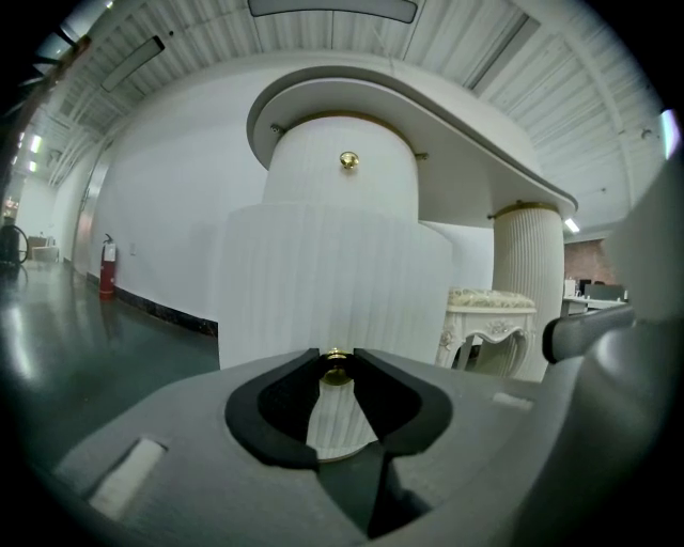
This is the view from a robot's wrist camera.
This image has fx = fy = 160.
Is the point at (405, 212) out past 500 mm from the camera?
No

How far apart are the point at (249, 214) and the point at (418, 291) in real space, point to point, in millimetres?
About 167 mm

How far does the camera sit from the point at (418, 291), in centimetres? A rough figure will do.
About 14 cm

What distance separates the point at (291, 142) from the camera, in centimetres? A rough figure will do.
About 24 cm

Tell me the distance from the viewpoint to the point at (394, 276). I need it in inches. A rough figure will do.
About 5 in

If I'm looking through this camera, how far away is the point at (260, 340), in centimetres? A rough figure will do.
About 12 cm

